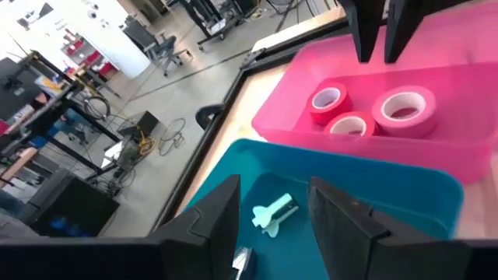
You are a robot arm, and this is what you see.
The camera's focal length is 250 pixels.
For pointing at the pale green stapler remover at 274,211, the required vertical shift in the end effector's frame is down.
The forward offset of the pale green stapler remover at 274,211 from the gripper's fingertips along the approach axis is 0.145 metres.
